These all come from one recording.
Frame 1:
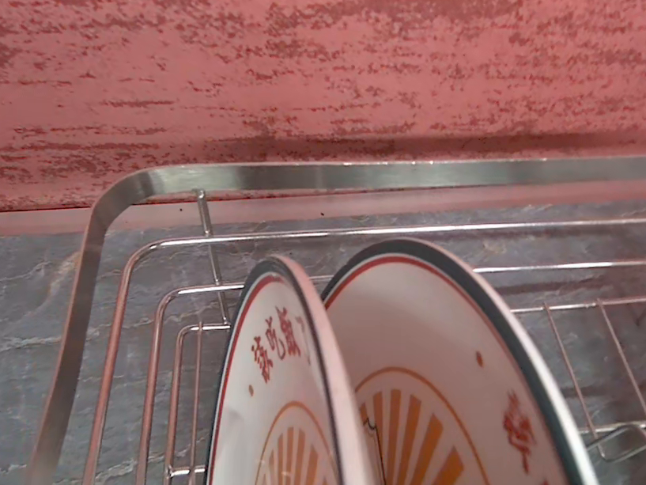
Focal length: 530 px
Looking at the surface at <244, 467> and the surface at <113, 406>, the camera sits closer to the surface at <244, 467>.
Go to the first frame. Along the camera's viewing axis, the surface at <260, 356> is 178 millimeters out.
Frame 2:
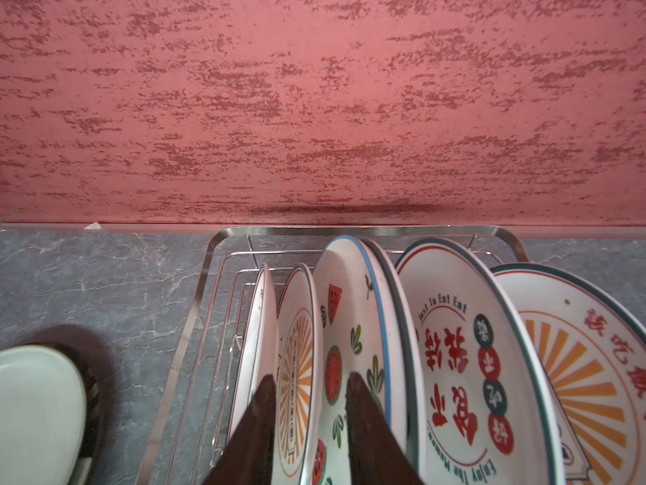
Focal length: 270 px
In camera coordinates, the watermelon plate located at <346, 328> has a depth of 174 millimeters.
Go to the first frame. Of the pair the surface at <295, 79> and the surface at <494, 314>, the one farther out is the surface at <295, 79>.
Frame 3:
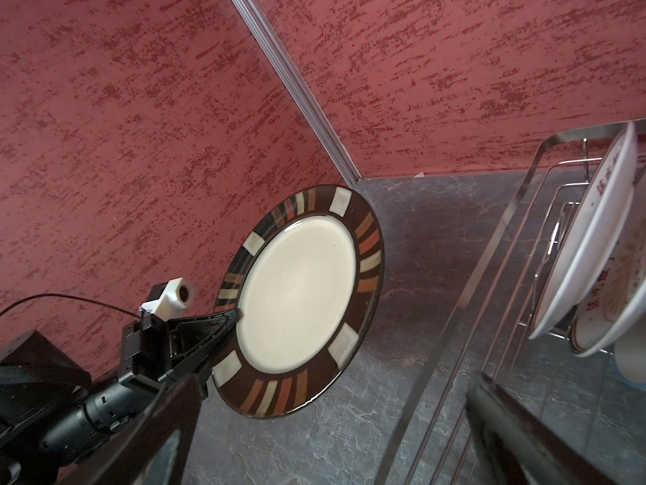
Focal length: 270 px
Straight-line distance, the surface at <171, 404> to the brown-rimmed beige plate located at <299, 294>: 200 millimeters.
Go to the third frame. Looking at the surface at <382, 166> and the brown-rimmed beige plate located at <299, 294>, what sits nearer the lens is the brown-rimmed beige plate located at <299, 294>.
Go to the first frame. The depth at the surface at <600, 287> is 311 millimeters.
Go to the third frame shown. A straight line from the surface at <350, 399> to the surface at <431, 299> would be 171 millimeters long.
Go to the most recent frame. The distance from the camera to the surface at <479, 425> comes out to 88 millimeters.
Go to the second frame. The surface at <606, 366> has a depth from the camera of 174 millimeters.
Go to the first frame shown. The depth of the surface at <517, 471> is 101 millimeters.
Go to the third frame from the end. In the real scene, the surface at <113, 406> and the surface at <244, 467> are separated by 109 millimeters, point to point.
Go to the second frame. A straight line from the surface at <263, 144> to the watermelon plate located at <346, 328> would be 233 millimeters long.
